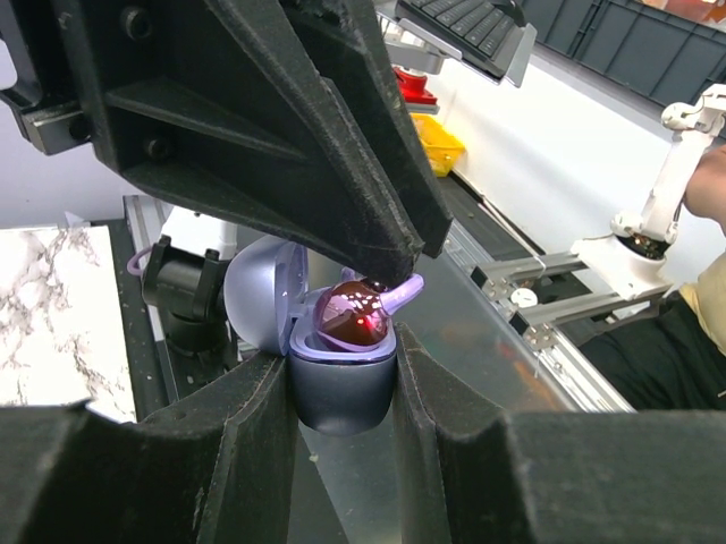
The actual distance between the spot at <600, 61> and the spot at <447, 365> is close to 209 cm.
With the spot at <447, 365> set to zero depth, the spot at <448, 266> sits at 18 cm.
Measured from the camera, the spot at <600, 61> is 206 cm away.
